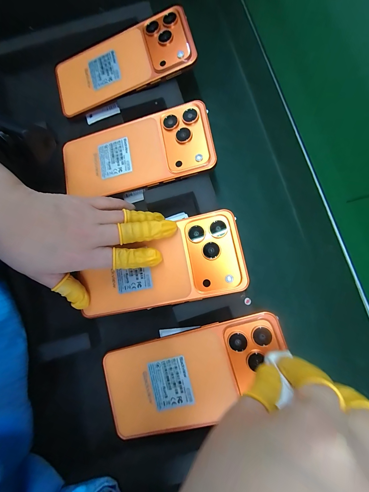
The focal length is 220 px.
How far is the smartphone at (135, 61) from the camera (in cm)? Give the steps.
Opposite edges: (59, 97), (191, 32)
Real size across the view ≈ 16.8 cm
Apparent size = √((191 - 59)² + (97 - 32)²) = 147 px
Depth = focal length × real size / apparent size = 220 × 16.8 / 147 = 25.1 cm
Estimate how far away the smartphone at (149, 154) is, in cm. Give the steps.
Opposite edges: (65, 177), (211, 131)
Real size across the view ≈ 16.0 cm
Apparent size = √((211 - 65)² + (177 - 131)²) = 153 px
Depth = focal length × real size / apparent size = 220 × 16.0 / 153 = 23.0 cm
